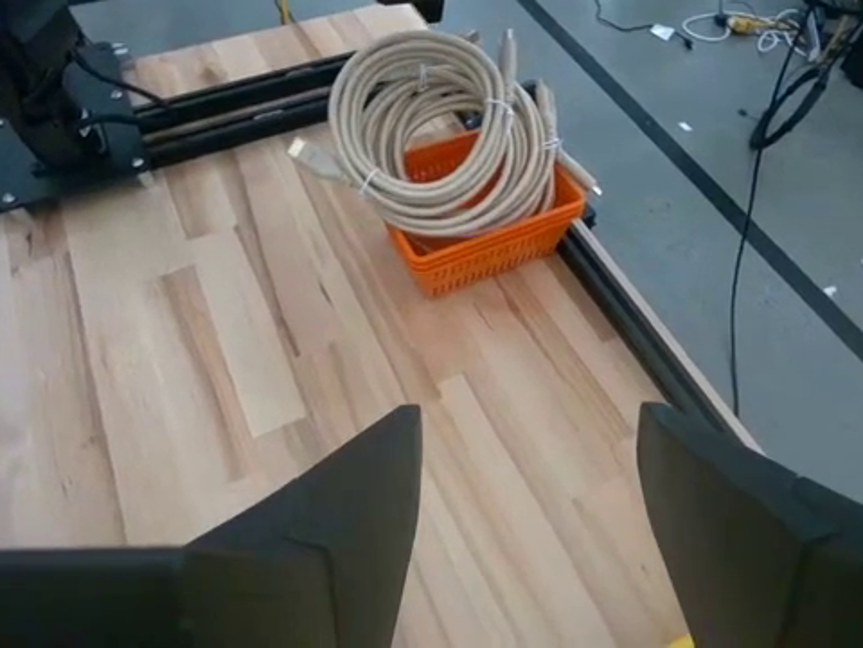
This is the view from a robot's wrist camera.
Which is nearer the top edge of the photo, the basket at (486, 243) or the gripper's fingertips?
the basket at (486, 243)

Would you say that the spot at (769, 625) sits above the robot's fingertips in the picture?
no

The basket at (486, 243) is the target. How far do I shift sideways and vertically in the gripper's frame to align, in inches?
left: 0.3 inches and down: 1.6 inches

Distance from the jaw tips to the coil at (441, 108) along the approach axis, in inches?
16.1 inches

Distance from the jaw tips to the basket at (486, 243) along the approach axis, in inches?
13.7 inches

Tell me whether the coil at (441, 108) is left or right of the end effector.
left

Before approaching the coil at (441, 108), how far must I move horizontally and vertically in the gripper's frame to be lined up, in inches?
left: 1.8 inches and up: 2.2 inches

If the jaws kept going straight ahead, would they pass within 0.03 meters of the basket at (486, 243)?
no

